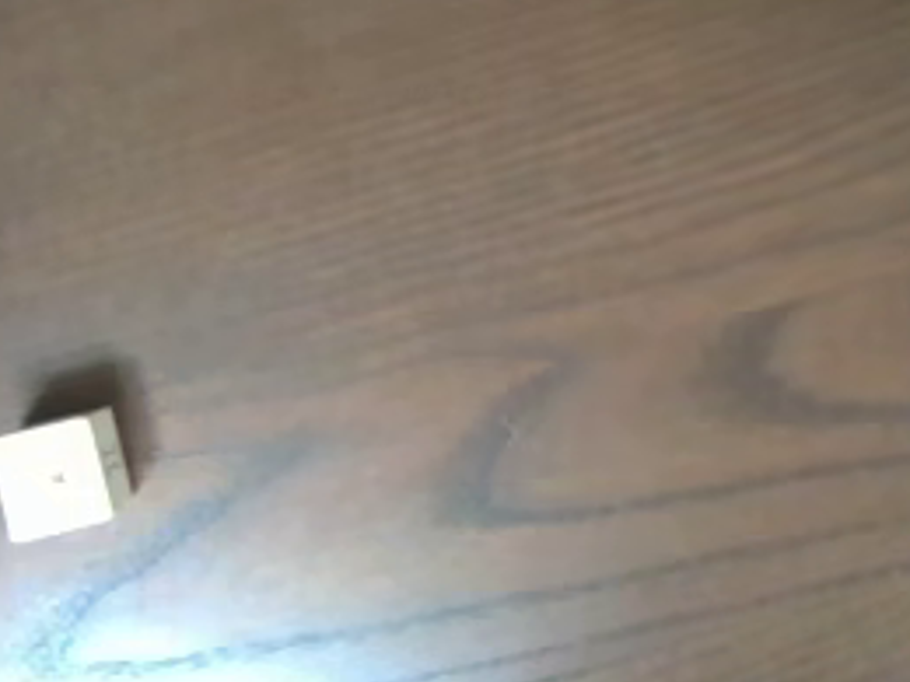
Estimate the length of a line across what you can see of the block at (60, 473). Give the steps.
True size ≈ 3.1 cm
Edge pixels: (48, 423), (74, 528)
Size in the image = √((74 − 48)² + (528 − 423)²) = 108 px
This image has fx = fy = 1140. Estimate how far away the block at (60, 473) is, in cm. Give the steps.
Distance from the camera = focal length × true size / size in the image = 1140 × 3.1 / 108 = 32.7 cm
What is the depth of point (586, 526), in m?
0.361
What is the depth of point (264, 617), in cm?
35.8
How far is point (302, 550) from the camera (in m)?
0.358
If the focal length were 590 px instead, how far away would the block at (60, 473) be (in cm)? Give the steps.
Distance from the camera = focal length × true size / size in the image = 590 × 3.1 / 108 = 16.9 cm
